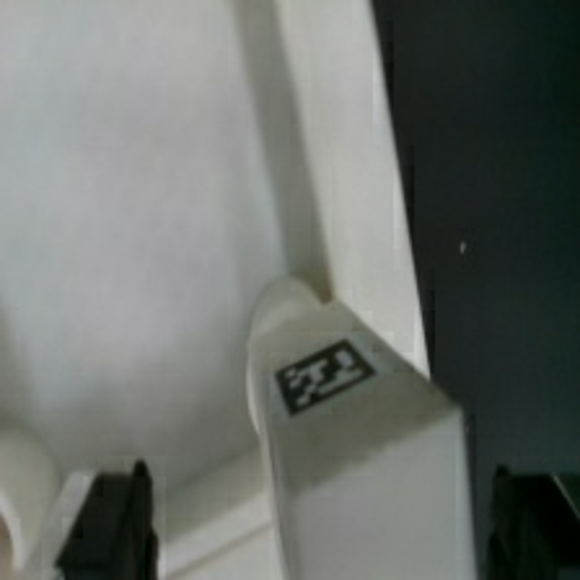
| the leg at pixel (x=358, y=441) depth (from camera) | 7 cm |
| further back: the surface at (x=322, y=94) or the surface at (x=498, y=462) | The surface at (x=498, y=462) |
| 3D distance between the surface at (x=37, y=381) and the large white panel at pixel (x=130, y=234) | 5 cm |
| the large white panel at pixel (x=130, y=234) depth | 16 cm |
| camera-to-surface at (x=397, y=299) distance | 14 cm |
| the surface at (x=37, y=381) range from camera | 16 cm |
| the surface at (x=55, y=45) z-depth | 15 cm |
